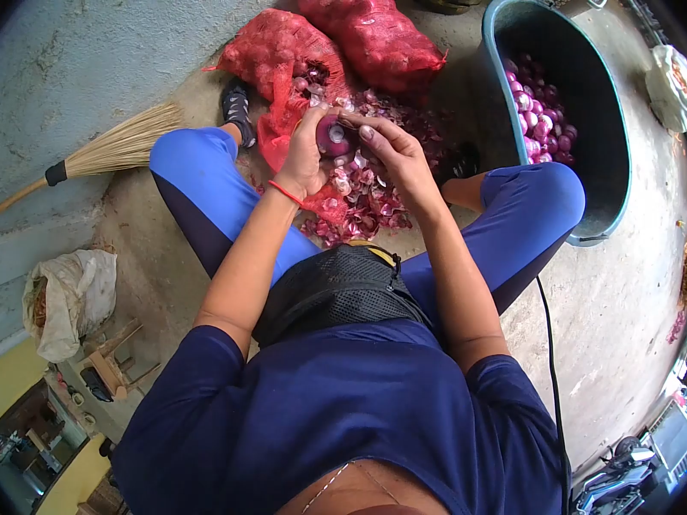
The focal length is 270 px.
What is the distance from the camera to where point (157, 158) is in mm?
286

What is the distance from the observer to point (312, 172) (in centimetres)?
29.4

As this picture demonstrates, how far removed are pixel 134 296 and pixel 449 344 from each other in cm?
119.5

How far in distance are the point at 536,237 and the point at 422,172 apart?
0.197 metres

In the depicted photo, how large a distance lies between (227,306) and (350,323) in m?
0.158

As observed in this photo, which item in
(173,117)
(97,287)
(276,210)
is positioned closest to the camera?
(276,210)

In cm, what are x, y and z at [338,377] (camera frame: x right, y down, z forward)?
(-0.4, 10.3, 21.0)

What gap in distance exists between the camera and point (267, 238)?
1.031 ft

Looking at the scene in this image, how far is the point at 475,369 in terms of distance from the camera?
0.803 ft

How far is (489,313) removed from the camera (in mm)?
312

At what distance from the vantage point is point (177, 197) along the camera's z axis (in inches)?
12.00

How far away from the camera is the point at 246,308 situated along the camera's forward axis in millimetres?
327

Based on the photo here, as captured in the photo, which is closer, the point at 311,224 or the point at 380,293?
the point at 380,293

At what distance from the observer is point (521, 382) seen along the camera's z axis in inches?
8.13

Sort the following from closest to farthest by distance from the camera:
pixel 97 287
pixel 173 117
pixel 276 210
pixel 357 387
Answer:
pixel 357 387 < pixel 276 210 < pixel 173 117 < pixel 97 287

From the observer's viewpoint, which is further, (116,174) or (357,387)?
(116,174)

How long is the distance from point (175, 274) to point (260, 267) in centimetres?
76.1

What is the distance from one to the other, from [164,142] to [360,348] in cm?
37.8

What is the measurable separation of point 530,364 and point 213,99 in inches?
63.78

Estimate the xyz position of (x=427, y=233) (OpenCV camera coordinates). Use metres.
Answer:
(0.105, -0.030, 0.317)

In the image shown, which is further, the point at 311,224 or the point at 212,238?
the point at 311,224

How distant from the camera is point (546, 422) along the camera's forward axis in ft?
0.458

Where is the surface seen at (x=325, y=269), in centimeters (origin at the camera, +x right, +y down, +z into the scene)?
(-2.3, 1.5, 33.5)
